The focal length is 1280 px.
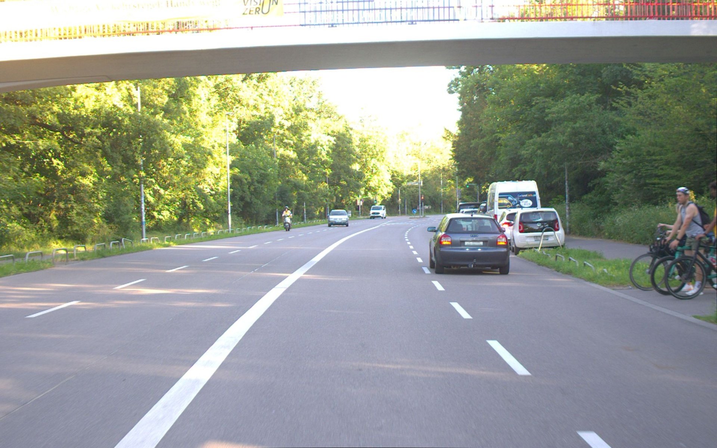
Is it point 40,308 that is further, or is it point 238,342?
point 40,308

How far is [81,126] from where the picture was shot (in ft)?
172

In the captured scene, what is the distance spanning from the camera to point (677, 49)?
32.7 m

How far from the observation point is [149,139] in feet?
178

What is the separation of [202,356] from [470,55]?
69.2 ft

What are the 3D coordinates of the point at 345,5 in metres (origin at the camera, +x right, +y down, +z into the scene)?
(-0.26, -5.27, 31.66)

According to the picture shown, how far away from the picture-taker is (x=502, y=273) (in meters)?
29.6

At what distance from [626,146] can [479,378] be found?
4155cm

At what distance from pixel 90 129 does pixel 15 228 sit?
32.9 feet

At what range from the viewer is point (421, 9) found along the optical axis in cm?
3176

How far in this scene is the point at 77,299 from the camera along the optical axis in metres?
20.4

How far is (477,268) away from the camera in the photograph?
28.4 meters

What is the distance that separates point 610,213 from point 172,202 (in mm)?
33025

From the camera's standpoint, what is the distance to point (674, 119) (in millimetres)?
42351

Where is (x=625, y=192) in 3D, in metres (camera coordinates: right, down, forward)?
(10.83, -1.08, 51.47)

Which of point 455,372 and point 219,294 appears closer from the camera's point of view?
point 455,372

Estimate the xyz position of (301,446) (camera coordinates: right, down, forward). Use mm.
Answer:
(-350, 1450, 8223)

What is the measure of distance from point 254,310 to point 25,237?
28.9 metres

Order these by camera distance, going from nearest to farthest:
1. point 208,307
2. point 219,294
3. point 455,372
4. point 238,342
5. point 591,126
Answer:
point 455,372
point 238,342
point 208,307
point 219,294
point 591,126

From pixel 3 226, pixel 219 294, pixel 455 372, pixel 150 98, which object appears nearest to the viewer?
pixel 455 372

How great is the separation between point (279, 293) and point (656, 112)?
83.0 ft

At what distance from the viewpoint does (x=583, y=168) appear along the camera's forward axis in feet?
205

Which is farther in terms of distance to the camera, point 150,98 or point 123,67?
point 150,98
